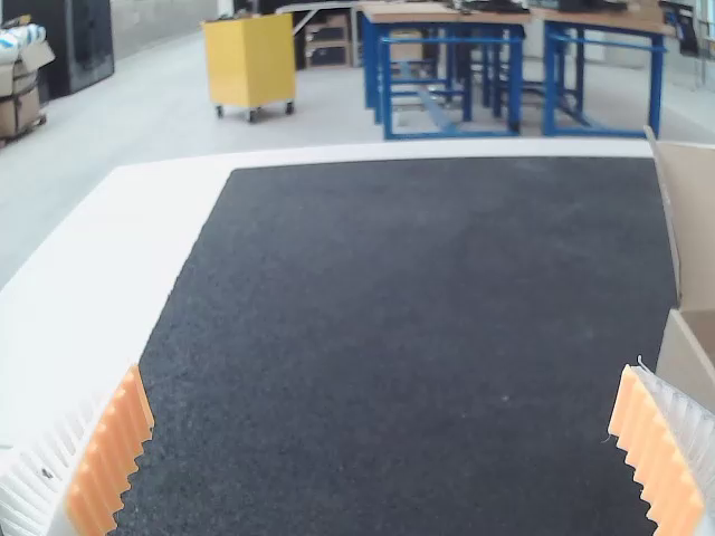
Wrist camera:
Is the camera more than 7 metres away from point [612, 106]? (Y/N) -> N
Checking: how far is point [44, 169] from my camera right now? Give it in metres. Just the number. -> 4.07
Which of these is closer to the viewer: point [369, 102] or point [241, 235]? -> point [241, 235]
